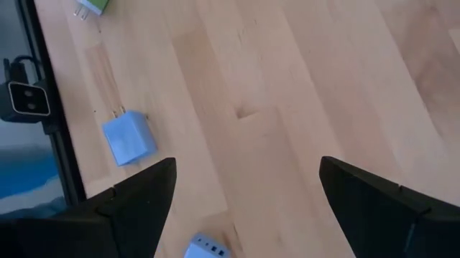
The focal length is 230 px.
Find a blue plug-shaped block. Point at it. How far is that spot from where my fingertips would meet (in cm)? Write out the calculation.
Where the fingertips would meet: pixel (251, 167), depth ≈ 10.9 cm
Blue plug-shaped block: pixel (126, 131), depth ≈ 27.8 cm
Ahead = object depth - fingertip depth = 27.8 - 10.9 = 16.9 cm
Right of the fingertips ≈ -13.2 cm
Down from the fingertips ≈ -1.4 cm
Straight-line distance = sqrt(ahead^2 + right^2 + down^2) = sqrt(16.9^2 + (-13.2)^2 + (-1.4)^2) = 21.5 cm
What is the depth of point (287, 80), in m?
0.27
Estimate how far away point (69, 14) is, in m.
0.34
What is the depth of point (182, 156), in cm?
29.2
